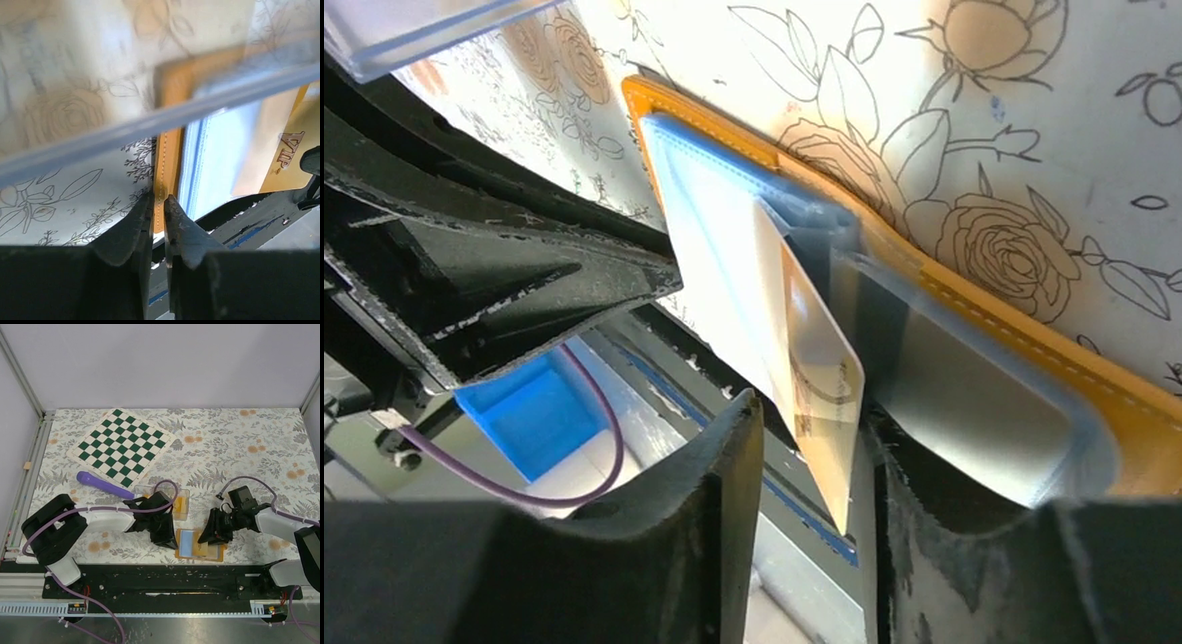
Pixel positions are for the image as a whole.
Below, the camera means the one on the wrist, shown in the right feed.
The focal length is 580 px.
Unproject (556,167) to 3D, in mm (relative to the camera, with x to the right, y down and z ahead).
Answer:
(-88, -70, 272)

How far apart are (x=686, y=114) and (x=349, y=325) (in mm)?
114

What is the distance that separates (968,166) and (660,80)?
0.093 metres

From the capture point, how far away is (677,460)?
98 millimetres

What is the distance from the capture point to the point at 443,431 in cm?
145.6

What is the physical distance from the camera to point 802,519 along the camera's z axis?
0.962ft

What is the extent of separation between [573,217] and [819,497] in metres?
0.160

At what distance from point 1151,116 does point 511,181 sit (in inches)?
6.57

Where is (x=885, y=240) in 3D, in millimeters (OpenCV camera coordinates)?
(27, -16, 116)

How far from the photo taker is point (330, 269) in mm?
157

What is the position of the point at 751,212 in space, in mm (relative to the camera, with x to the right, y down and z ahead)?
(0, -26, 140)

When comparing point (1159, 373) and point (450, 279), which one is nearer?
point (1159, 373)

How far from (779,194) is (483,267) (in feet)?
0.331

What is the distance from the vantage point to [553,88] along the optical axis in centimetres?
21.7

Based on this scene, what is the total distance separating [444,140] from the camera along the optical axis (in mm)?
175

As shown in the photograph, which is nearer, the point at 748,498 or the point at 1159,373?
the point at 1159,373

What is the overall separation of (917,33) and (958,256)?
0.040 metres

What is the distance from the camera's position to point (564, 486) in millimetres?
738

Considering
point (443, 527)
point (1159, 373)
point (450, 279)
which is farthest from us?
point (450, 279)

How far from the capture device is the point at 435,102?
0.397m

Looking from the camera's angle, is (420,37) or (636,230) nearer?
(420,37)

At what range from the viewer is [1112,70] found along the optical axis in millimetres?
68

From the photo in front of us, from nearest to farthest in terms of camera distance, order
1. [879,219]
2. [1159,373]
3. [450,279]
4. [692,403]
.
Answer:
[1159,373], [879,219], [450,279], [692,403]
